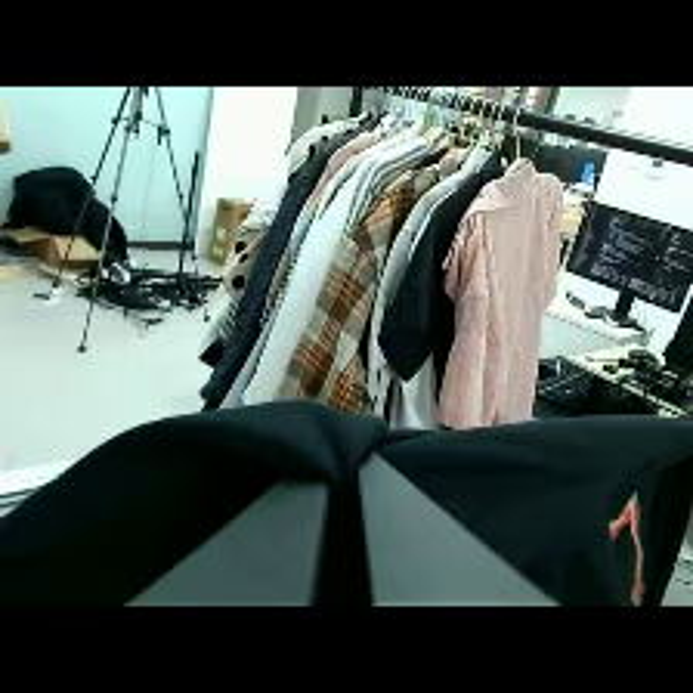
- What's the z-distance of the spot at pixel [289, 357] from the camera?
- 4.4 feet
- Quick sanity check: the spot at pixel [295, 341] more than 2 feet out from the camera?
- Yes
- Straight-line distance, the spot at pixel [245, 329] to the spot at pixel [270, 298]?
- 0.3 feet
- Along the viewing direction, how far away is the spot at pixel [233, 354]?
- 4.9 feet
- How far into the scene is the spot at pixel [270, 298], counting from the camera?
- 4.7 feet
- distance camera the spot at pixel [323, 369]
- 4.3 feet
